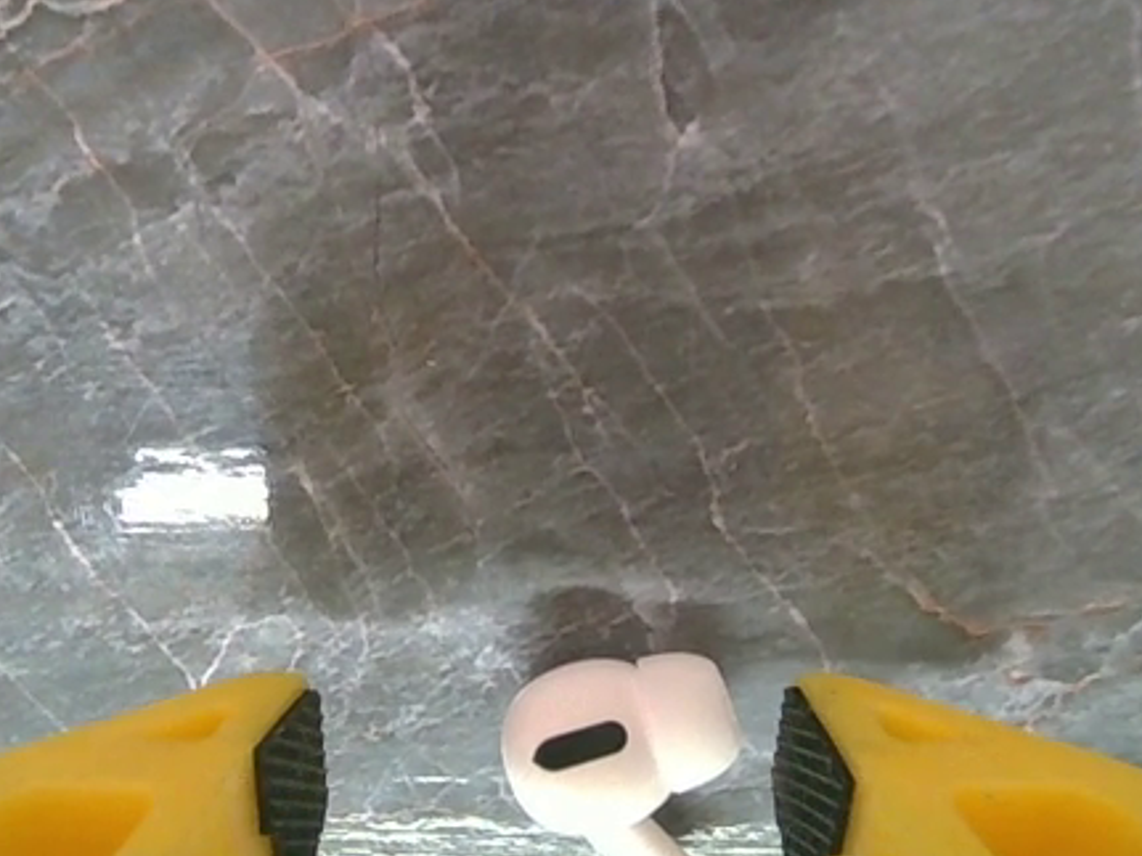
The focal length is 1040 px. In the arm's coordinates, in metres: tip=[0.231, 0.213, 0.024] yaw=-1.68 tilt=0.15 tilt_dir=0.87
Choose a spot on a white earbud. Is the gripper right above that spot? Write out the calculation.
White earbud: pixel (610, 743)
Going straight down, the gripper lands at: (550, 720)
Gap right in the image ≈ 0.005 m
Gap up in the image ≈ -0.001 m
Image right, in the arm's axes = (cos(yaw), sin(yaw)) = (cos(-1.68), sin(-1.68)) = (-0.109, -0.994)
Image up, in the arm's axes = (-sin(yaw), cos(yaw)) = (0.994, -0.109)
Move = gap right × image right + gap up × image up = 0.005 × (-0.109, -0.994) + (-0.001) × (0.994, -0.109) = (-0.002, -0.005) m
Target = tip + move = (0.231, 0.213) + (-0.002, -0.005) = (0.229, 0.208) m
Distance to move = √((-0.002)² + (-0.005)²) = 0.005 m
Lined up (within 0.02 m)? 0.005 < 0.02, so yes
